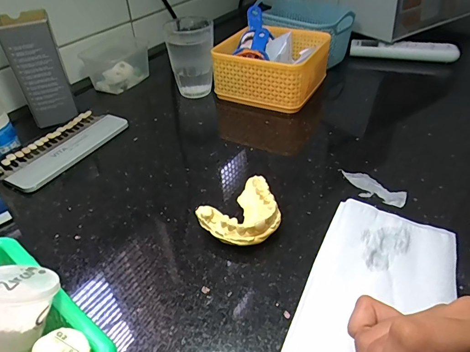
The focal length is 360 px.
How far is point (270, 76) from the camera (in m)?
0.469
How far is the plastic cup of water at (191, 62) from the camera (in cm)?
49.7
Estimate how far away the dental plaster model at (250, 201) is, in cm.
29.9
